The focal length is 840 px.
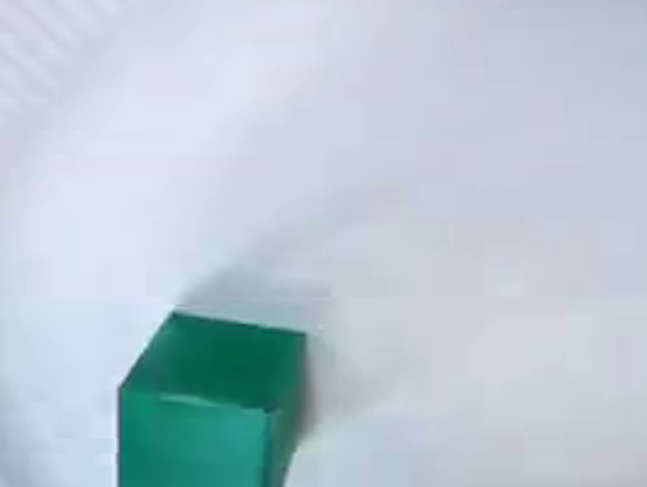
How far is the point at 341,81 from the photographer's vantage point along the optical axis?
0.410 feet

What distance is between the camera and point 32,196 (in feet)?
0.440

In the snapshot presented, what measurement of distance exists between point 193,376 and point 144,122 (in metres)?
0.040

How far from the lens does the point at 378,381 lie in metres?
0.141

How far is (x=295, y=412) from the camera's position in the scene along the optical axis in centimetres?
13.6

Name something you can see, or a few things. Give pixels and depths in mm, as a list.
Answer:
- white paper plate (487, 3): 120 mm

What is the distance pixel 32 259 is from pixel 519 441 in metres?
0.087

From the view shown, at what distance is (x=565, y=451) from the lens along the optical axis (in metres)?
0.143

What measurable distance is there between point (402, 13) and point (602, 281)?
0.050m

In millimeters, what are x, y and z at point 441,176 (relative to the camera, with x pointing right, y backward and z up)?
(17, -129, 10)

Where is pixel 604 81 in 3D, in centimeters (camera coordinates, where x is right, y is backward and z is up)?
(3.8, -12.2, 2.2)

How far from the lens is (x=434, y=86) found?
124mm

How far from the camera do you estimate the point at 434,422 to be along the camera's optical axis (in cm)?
14.3

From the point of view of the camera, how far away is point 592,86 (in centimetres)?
12.3
